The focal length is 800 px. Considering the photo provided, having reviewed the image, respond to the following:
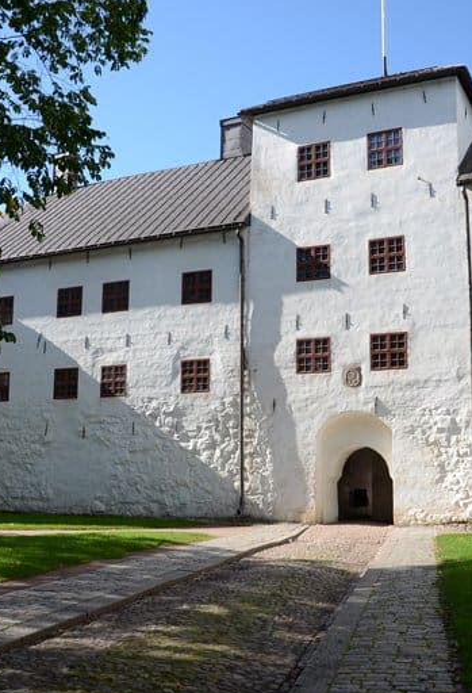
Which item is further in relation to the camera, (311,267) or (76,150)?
(311,267)

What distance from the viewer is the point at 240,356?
23236mm

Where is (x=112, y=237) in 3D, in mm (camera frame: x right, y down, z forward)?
(-3985, -3526, 26249)

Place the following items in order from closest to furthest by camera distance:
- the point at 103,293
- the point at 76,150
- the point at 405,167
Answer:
the point at 76,150 < the point at 405,167 < the point at 103,293

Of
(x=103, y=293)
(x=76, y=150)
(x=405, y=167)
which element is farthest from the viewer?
(x=103, y=293)

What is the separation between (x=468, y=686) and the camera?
5217 millimetres

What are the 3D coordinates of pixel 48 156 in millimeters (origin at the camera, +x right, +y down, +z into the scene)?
(-2282, -2307, 9875)

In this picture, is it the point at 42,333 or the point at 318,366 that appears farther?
the point at 42,333

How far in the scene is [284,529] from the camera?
19.6 metres

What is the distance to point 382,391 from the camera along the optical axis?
21.4m

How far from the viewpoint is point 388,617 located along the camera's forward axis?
8040mm

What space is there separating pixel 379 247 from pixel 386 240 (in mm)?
266

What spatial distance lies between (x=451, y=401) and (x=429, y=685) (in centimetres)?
1562

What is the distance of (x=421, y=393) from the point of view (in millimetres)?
20891

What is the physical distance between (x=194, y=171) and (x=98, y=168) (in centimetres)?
1884

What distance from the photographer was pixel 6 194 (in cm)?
987

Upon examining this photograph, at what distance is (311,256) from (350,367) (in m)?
3.44

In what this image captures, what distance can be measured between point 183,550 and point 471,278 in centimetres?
1106

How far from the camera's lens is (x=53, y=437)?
85.7 feet

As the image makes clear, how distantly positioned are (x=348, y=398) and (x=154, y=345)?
21.2 ft

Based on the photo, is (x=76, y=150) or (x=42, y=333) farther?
(x=42, y=333)

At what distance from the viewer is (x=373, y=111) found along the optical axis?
74.6ft

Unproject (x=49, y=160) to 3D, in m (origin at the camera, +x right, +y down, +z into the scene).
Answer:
(-2.28, -2.27, 9.93)
